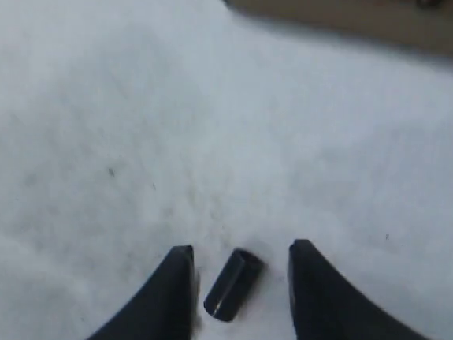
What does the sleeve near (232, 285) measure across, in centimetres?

1.9 centimetres

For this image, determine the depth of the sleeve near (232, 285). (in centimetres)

21.4 centimetres

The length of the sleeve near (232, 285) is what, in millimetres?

40 millimetres

